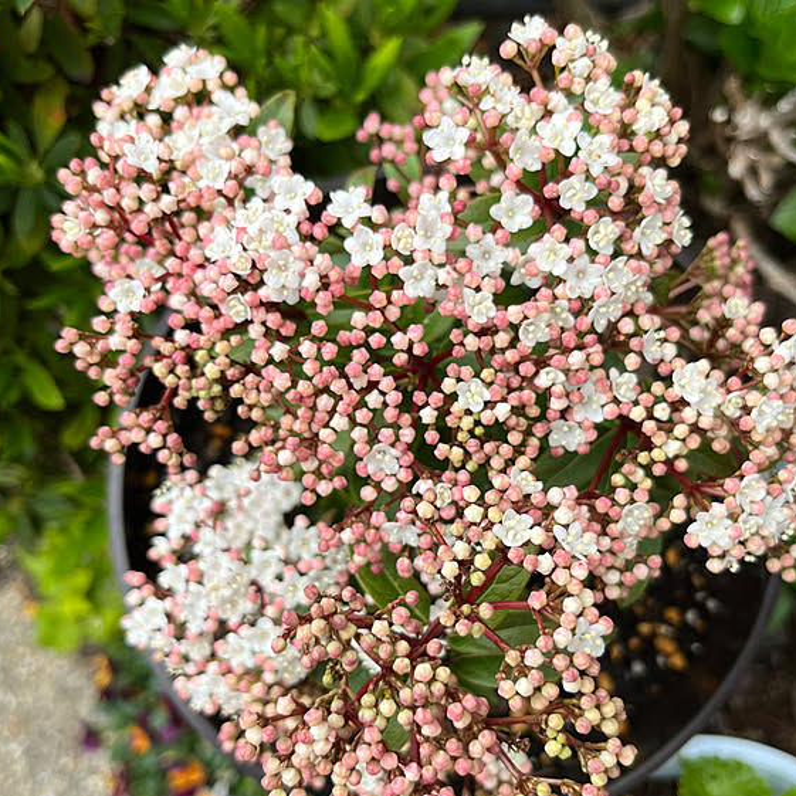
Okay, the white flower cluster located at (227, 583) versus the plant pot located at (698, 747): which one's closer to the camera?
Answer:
Going with the white flower cluster.
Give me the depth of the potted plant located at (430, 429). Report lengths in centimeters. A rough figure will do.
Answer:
That's 45 centimetres.
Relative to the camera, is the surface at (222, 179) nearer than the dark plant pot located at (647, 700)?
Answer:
Yes
